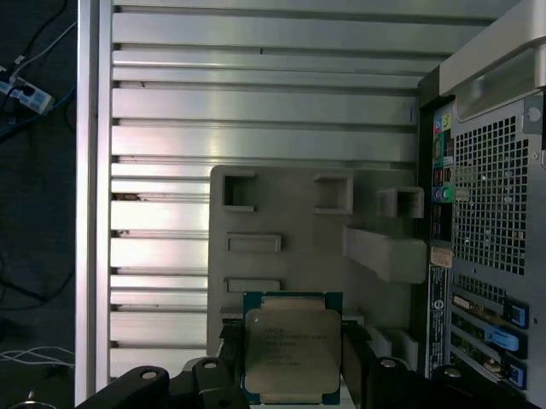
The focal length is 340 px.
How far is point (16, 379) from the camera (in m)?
1.182
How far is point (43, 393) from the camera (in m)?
1.170
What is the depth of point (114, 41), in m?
0.352
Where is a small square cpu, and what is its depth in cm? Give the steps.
Pixel: (293, 328)
Opposite edges: (245, 348), (341, 349)
Size in the image = √((341 − 245)² + (349 − 348)²) = 96 px
Actual size ≈ 4.1 cm
Depth = focal length × actual size ÷ size in the image = 340 × 4.1 ÷ 96 = 14.5 cm
